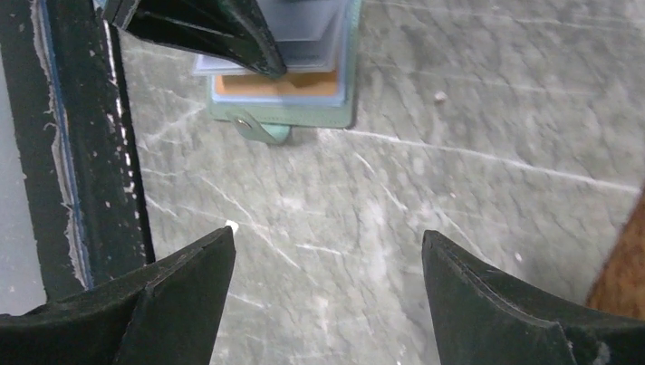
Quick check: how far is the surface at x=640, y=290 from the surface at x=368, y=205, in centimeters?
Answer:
13.7 centimeters
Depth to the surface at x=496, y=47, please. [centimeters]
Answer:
20.8 centimeters
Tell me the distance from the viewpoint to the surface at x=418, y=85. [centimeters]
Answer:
22.4 centimeters
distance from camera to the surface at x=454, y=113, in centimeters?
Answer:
21.8 centimeters
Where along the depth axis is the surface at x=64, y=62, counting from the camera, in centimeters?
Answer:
32.5 centimeters
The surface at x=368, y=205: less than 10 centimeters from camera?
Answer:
no
